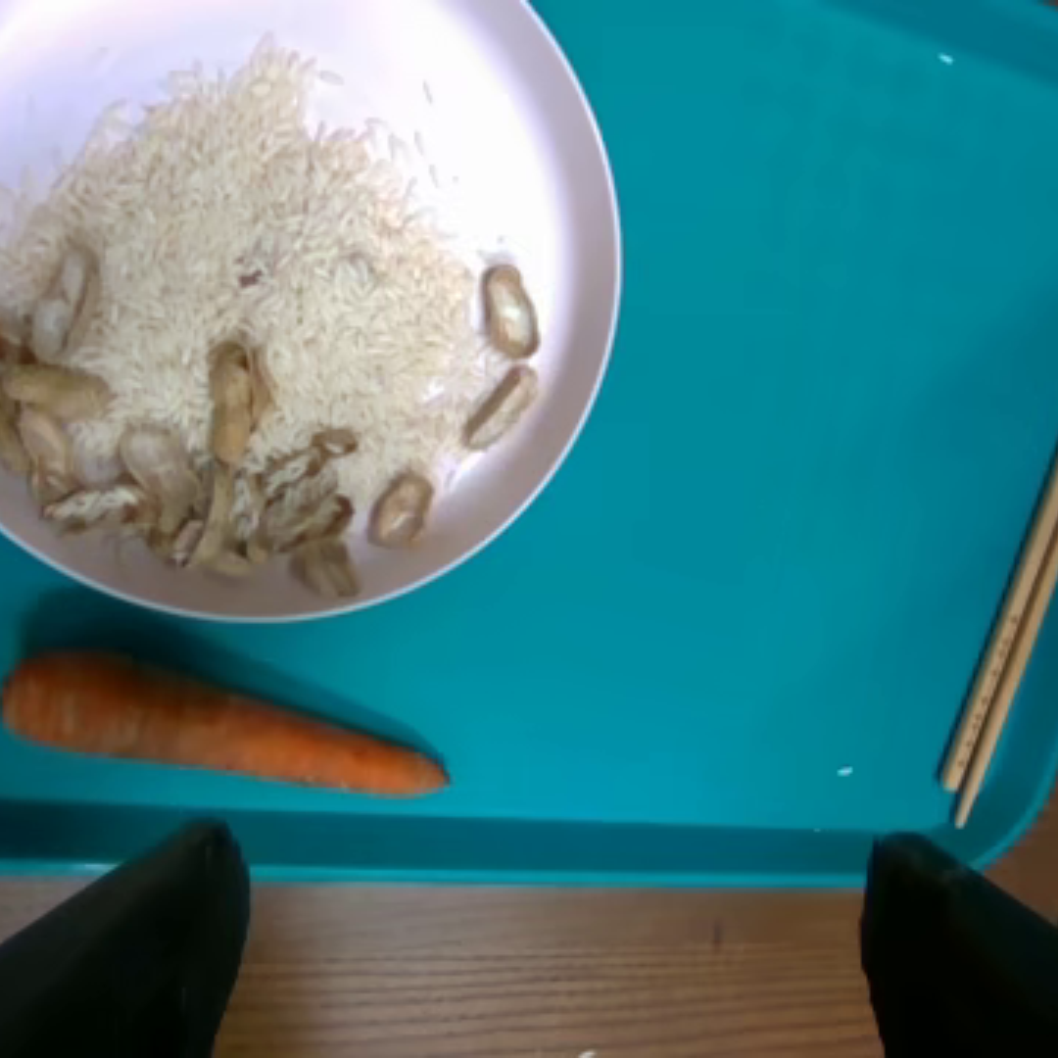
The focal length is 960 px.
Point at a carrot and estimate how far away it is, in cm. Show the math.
Location: (89, 703)
Edge pixels: (1, 690), (411, 749)
Apparent size = √((411 - 1)² + (749 - 690)²) = 414 px
True size ≈ 11.4 cm
Distance = focal length · true size / apparent size = 960 · 11.4 / 414 = 26.4 cm
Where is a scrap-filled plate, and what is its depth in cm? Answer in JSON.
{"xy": [251, 189], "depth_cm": 24.2}
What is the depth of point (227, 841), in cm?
9.2
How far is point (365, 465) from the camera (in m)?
0.27
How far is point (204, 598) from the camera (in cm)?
25.4
